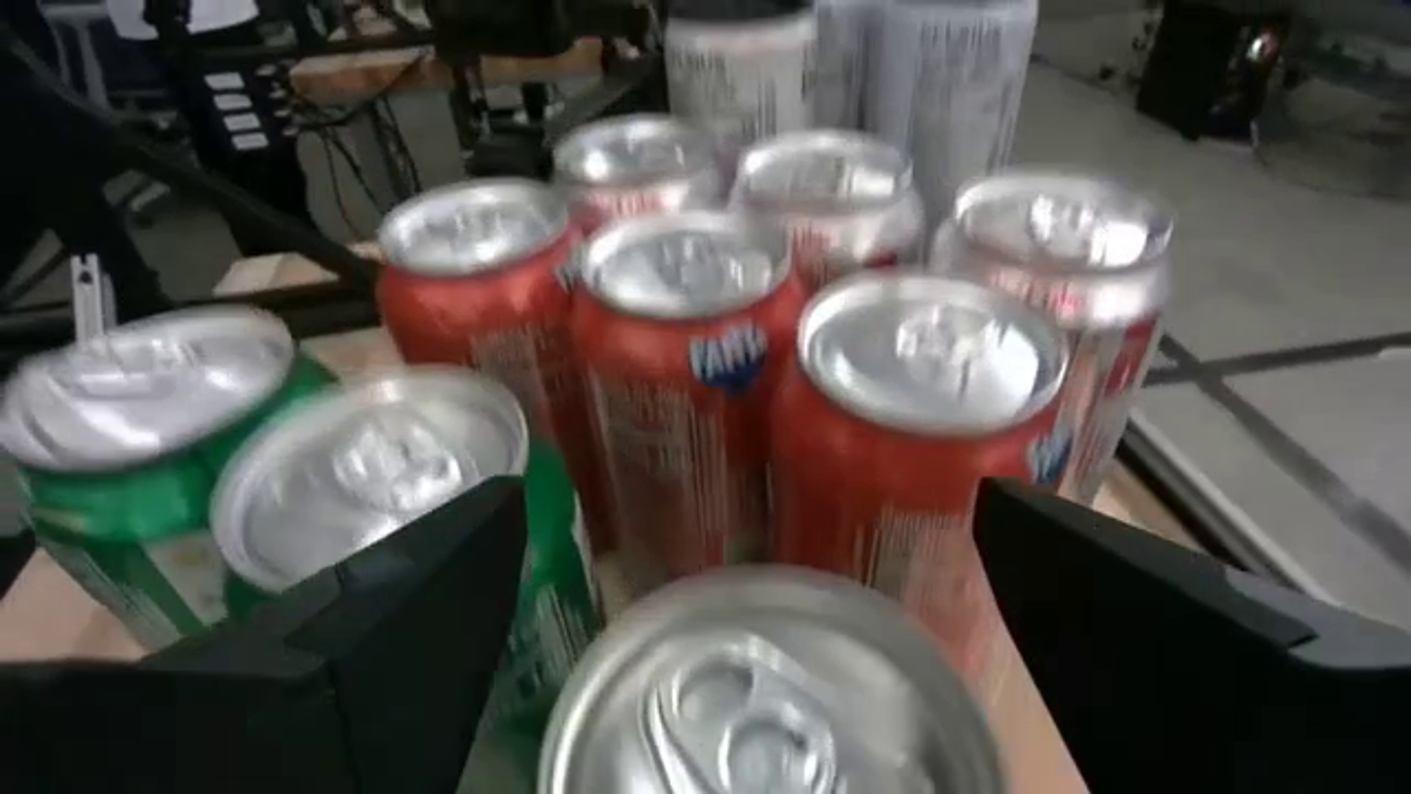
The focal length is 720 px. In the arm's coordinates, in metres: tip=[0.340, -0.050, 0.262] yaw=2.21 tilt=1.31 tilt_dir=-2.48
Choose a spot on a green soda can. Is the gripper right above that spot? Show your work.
Green soda can: pixel (135, 406)
Spot straight below the gripper: (772, 540)
Offset right in the picture ~ -0.125 m
Offset up in the picture ~ 0.036 m
Picture right, in the arm's axes = (cos(yaw), sin(yaw)) = (cos(2.21), sin(2.21)) = (-0.597, 0.803)
Picture up, in the arm's axes = (-sin(yaw), cos(yaw)) = (-0.803, -0.597)
Move = offset right * picture right + offset up * picture up = -0.125 * (-0.597, 0.803) + 0.036 * (-0.803, -0.597) = (0.046, -0.122) m
Target = tip + move = (0.340, -0.050) + (0.046, -0.122) = (0.386, -0.172) m
Length of the move = sqrt(0.046**2 + (-0.122)**2) = 0.130 m
Lined up (within 0.02 m)? 0.130 >= 0.02, so no
